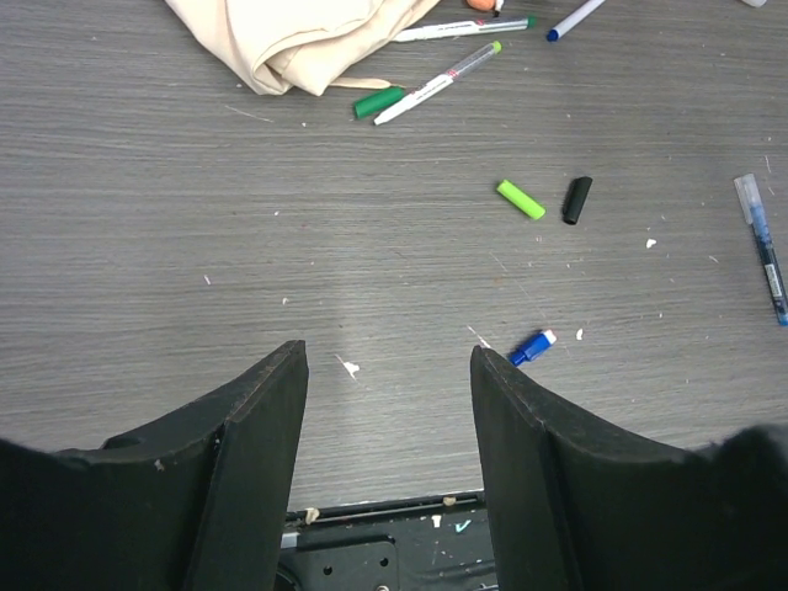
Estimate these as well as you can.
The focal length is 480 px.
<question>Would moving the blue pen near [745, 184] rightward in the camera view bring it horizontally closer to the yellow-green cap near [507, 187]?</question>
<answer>No.</answer>
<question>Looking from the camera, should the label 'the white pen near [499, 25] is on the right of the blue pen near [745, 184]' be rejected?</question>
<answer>Yes.</answer>
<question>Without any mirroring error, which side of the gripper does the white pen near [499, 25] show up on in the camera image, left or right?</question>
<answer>Right.</answer>
